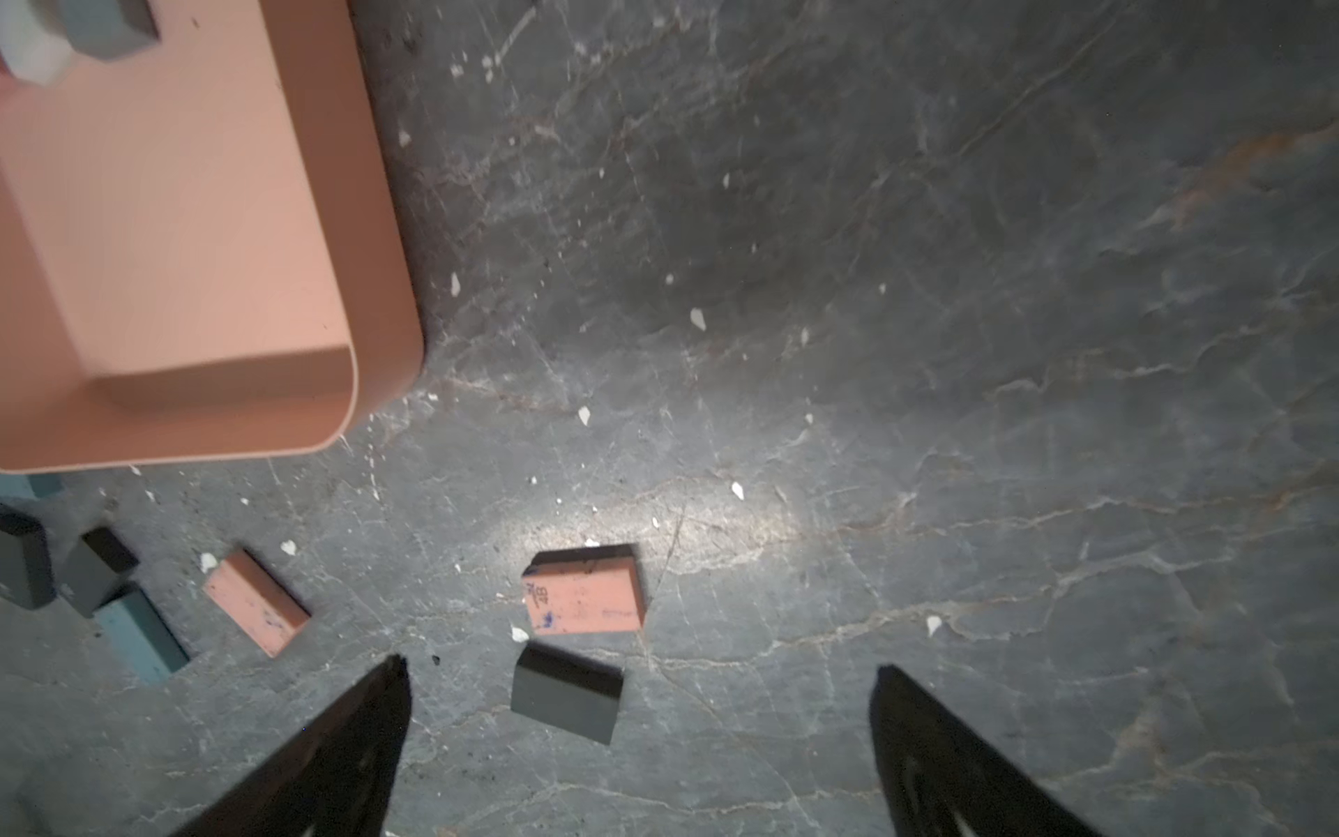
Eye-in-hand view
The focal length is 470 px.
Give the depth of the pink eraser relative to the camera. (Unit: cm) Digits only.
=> 17.8
